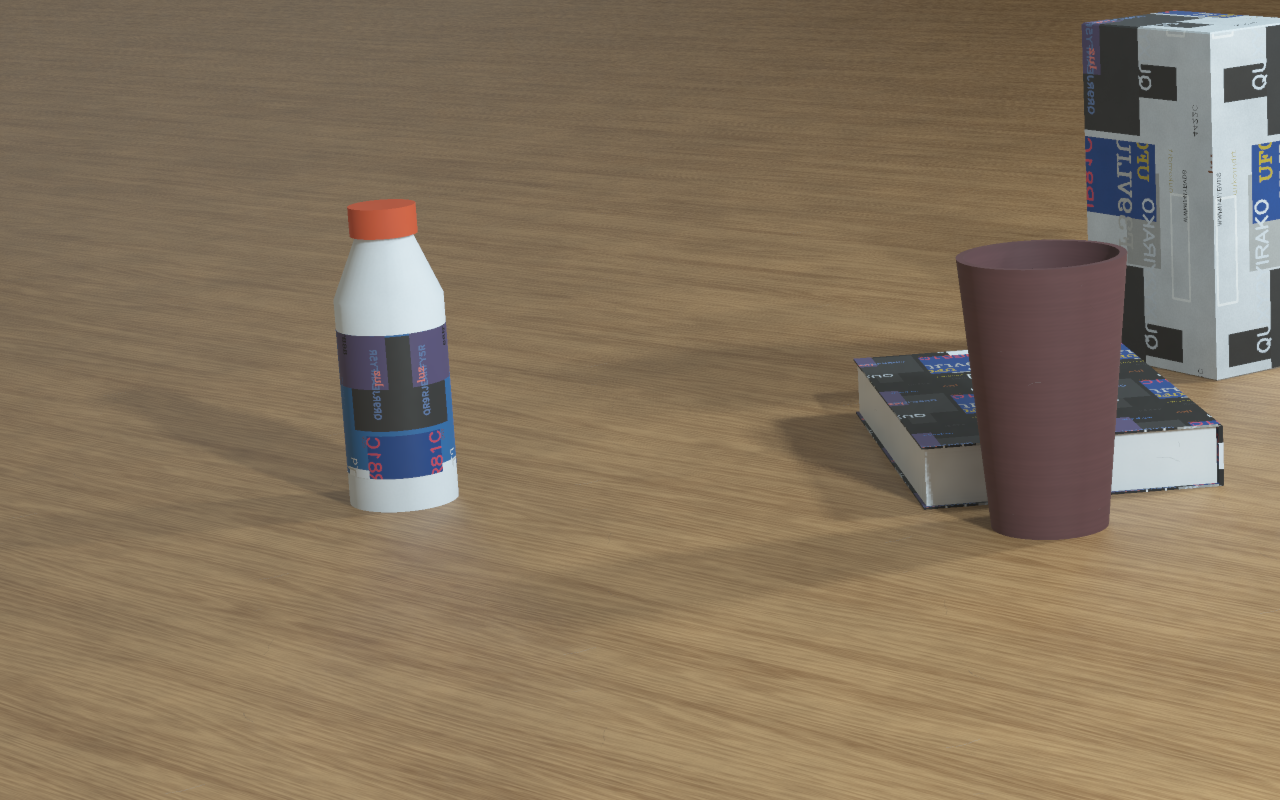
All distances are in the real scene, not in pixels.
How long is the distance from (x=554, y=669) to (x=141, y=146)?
161.6 centimetres

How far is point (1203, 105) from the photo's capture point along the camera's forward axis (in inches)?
58.59

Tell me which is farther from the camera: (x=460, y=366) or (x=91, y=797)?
(x=460, y=366)

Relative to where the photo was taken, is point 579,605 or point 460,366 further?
point 460,366

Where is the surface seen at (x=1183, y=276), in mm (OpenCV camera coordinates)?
(268, -61, 1521)

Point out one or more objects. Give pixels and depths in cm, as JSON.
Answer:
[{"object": "cup", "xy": [1045, 380], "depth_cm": 122.9}]

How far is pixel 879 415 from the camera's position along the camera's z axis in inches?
56.13

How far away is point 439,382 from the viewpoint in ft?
4.453

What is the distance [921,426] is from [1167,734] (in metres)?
0.347

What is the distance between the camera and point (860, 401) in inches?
58.44

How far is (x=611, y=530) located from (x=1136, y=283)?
377 mm

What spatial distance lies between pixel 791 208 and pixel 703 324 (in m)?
0.397

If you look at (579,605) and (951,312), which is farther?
(951,312)

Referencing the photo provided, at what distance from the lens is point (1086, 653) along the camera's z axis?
110.0cm

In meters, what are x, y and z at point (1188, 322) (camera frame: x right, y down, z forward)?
(0.271, -0.038, 1.524)

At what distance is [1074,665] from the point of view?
1.087 metres

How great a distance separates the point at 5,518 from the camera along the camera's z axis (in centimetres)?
139.1

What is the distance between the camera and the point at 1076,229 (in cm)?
196.3
